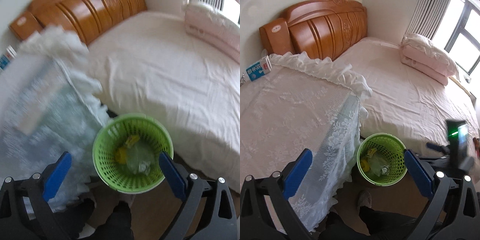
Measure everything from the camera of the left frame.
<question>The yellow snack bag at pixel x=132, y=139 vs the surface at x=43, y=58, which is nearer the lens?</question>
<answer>the surface at x=43, y=58</answer>
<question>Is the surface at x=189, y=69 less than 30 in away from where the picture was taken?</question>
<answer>yes</answer>
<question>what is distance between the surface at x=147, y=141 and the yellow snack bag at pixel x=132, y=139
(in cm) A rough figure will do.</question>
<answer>8 cm</answer>
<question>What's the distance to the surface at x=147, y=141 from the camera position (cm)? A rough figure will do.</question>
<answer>55 cm</answer>
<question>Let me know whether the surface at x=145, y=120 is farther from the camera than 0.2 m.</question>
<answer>yes</answer>
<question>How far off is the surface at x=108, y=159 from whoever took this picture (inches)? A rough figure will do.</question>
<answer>19 in</answer>
